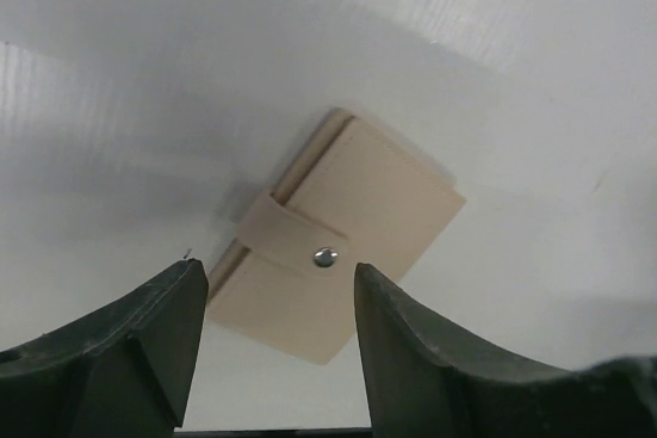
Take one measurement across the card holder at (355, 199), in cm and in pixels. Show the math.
True span ≈ 11.2 cm
Edges: (247, 334), (404, 150)
Span in the image = √((404 − 247)² + (334 − 150)²) = 242 px
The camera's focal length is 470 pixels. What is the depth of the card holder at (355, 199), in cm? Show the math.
Distance from the camera = focal length × true span / span in the image = 470 × 11.2 / 242 = 21.8 cm
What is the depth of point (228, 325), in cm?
21.7
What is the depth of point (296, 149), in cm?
18.7
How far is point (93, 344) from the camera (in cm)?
8.0
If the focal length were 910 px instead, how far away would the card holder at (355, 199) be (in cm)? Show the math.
Distance from the camera = focal length × true span / span in the image = 910 × 11.2 / 242 = 42.1 cm
